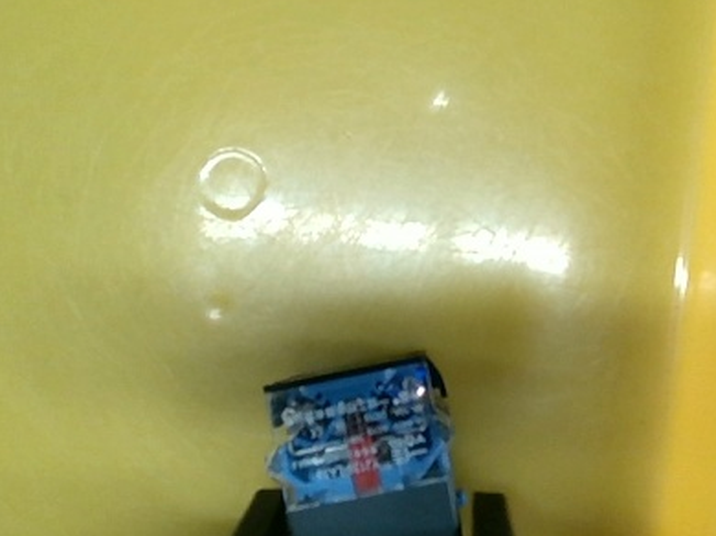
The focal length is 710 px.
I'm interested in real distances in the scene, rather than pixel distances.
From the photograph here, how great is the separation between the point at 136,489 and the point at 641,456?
118mm

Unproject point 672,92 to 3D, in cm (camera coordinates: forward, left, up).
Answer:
(16.1, -7.4, 4.1)

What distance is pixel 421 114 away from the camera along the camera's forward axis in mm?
167

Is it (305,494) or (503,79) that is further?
(503,79)

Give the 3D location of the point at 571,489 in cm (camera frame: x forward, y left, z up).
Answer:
(16.1, -5.0, -5.2)

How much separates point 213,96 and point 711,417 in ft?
0.451

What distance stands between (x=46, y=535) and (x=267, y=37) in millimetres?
128

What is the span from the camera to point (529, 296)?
0.163 metres

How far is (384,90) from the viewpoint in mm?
168

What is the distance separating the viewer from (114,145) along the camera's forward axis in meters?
0.174

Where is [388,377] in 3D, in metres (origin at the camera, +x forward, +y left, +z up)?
(0.139, -0.006, -0.021)

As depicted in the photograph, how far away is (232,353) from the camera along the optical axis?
0.556 feet

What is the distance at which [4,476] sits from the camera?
174 mm

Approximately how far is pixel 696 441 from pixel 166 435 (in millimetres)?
123

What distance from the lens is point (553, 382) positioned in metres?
0.162

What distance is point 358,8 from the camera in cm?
16.9

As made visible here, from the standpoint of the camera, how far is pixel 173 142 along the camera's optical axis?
6.80 inches

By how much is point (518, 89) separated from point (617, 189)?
0.033m

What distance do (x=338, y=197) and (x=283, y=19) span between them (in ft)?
0.146

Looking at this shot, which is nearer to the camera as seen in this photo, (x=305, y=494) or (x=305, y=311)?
(x=305, y=494)

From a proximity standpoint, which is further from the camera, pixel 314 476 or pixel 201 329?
pixel 201 329
